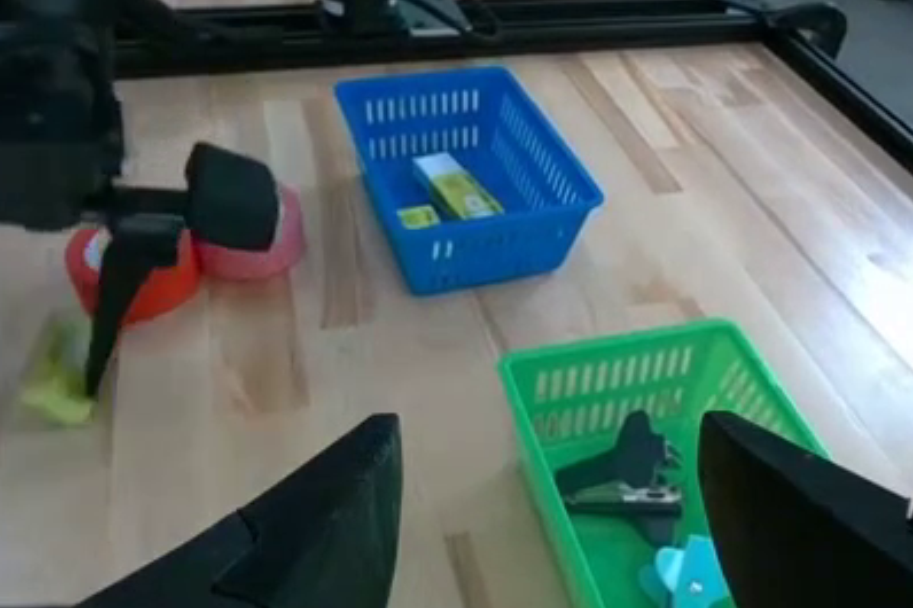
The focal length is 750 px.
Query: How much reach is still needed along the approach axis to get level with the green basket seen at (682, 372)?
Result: 220 millimetres.
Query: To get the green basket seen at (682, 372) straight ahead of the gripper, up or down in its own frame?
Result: Down.
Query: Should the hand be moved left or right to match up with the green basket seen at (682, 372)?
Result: Right.
